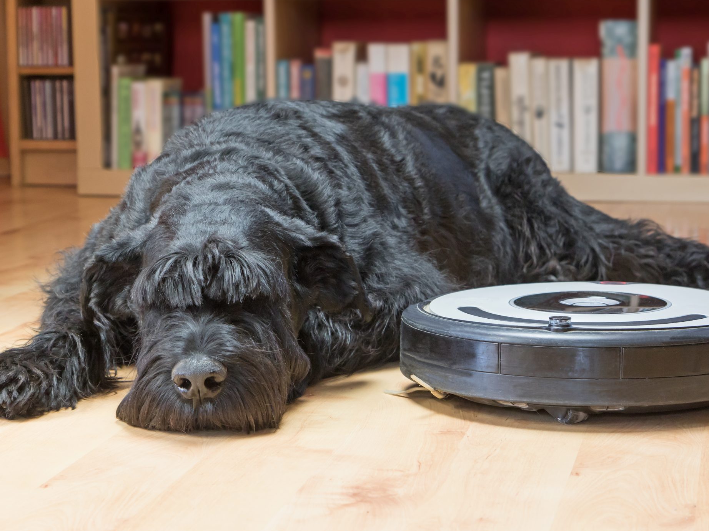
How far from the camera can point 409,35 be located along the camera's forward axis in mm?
5031

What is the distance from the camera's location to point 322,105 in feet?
7.86

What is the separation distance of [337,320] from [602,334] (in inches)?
20.8

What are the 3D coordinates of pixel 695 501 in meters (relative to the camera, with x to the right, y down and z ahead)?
(0.41, 0.28, 1.34)

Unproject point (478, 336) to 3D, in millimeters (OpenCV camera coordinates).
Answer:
(181, 104, 1644)

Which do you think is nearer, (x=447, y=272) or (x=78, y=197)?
(x=447, y=272)

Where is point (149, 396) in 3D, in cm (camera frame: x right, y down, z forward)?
(-29, 19, 163)

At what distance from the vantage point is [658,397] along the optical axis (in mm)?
1595

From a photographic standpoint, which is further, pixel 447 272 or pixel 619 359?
pixel 447 272

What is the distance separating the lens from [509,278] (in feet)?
8.61

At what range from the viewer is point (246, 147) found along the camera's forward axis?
6.77 ft

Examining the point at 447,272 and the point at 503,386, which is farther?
the point at 447,272

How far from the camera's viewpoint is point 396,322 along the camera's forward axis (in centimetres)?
203

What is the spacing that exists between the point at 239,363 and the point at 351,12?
3.71m

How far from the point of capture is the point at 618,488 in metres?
1.39

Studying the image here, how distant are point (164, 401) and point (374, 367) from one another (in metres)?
0.55

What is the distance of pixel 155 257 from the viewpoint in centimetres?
170

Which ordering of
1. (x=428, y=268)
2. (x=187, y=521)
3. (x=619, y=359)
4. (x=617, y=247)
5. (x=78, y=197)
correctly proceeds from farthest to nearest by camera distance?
1. (x=78, y=197)
2. (x=617, y=247)
3. (x=428, y=268)
4. (x=619, y=359)
5. (x=187, y=521)

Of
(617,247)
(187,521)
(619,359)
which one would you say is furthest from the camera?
(617,247)

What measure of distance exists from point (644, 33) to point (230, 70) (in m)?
1.70

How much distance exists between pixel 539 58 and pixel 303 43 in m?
1.06

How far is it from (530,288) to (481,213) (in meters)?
0.63

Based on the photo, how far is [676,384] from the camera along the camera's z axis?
159 centimetres
